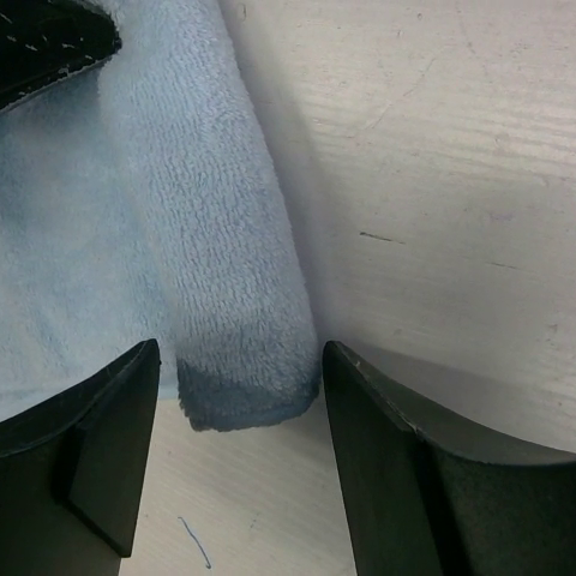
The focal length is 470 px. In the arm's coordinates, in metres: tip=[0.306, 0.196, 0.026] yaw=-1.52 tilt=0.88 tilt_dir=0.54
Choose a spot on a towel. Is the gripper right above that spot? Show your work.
Towel: at (108, 216)
Going straight down, the gripper lands at: (240, 352)
Error right in the picture ≈ -0.056 m
Error up in the picture ≈ 0.044 m
Picture right, in the arm's axes = (cos(yaw), sin(yaw)) = (cos(-1.52), sin(-1.52)) = (0.051, -0.999)
Picture up, in the arm's axes = (-sin(yaw), cos(yaw)) = (0.999, 0.051)
Move = error right × picture right + error up × picture up = -0.056 × (0.051, -0.999) + 0.044 × (0.999, 0.051) = (0.041, 0.058) m
Goal = tip + move = (0.306, 0.196) + (0.041, 0.058) = (0.347, 0.254) m
Distance to move = √(0.041² + 0.058²) = 0.071 m
Lined up (within 0.02 m)? 0.071 ≥ 0.02, so no
